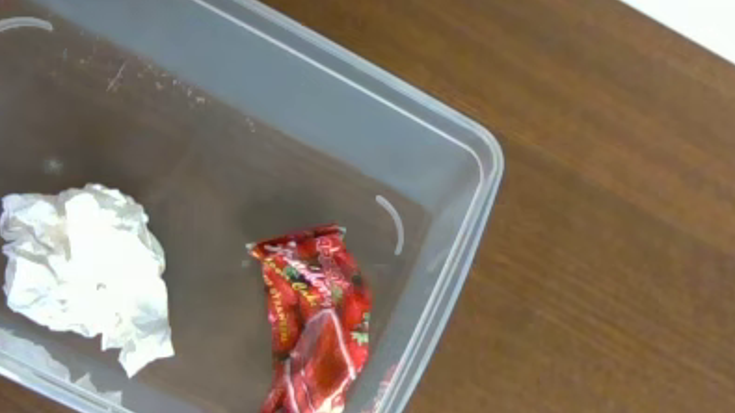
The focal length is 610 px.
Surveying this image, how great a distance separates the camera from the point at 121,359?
30.7 cm

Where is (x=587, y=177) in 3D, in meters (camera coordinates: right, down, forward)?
(0.149, -0.020, 0.398)

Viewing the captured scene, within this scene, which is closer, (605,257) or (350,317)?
(350,317)

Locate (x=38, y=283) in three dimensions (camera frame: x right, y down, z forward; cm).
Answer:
(-16.3, 3.9, 31.3)

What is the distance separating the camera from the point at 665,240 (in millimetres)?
391

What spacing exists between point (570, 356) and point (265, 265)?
0.19 meters

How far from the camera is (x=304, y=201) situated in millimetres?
369

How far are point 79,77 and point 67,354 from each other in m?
0.16

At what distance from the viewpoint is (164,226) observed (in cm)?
35.5

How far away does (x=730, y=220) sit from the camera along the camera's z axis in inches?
15.81

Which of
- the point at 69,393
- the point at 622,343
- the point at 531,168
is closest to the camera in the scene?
the point at 69,393

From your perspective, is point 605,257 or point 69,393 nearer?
point 69,393

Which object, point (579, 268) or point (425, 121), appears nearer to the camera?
point (425, 121)

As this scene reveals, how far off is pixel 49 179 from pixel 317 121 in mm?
153

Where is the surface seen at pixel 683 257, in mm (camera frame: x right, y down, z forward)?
(214, 34, 389)

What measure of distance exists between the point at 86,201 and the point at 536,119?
276mm

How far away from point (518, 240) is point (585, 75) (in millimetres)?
137

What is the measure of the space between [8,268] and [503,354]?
0.885 feet

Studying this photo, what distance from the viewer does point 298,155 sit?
1.234 ft

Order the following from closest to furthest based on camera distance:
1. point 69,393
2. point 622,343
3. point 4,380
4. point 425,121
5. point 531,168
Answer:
point 69,393 → point 425,121 → point 4,380 → point 622,343 → point 531,168

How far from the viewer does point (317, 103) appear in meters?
0.33

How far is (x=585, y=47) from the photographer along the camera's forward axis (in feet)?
1.41

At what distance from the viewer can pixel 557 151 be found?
0.40m
